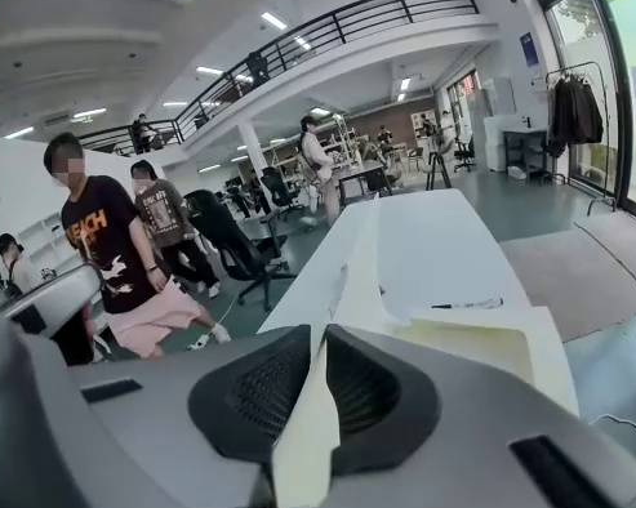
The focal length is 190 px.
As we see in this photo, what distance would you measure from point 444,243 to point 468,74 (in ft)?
19.892

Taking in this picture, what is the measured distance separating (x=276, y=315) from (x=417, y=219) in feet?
1.973

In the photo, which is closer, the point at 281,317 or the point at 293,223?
the point at 281,317

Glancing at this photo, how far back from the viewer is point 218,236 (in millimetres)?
1389

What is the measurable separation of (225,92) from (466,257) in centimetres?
571.1

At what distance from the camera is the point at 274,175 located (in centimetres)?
345.6

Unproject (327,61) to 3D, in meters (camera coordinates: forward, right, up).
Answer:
(2.447, 0.150, 3.312)

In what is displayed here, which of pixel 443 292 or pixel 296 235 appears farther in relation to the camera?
pixel 296 235

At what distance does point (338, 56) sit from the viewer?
7.693 feet

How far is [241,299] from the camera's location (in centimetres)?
195.0

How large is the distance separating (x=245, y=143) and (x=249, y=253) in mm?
3670

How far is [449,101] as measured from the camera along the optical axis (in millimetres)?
4282

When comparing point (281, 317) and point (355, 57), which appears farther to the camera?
point (355, 57)

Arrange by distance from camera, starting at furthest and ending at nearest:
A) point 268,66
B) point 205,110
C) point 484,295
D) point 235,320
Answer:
point 205,110 → point 268,66 → point 235,320 → point 484,295

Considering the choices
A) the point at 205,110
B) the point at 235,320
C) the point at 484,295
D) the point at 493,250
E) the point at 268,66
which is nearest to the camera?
the point at 484,295

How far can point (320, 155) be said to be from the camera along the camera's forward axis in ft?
7.467

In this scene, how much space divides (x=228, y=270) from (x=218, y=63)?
7.378m

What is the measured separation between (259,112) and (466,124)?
219.16 inches

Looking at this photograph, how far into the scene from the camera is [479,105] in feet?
8.146

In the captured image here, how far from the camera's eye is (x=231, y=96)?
11.962ft

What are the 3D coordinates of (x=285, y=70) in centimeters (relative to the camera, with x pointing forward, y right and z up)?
(281.0, -64.4, 352.8)

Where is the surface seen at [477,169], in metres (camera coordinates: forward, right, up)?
(3.272, 3.480, 1.747)

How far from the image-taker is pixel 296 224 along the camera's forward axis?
361.2 centimetres
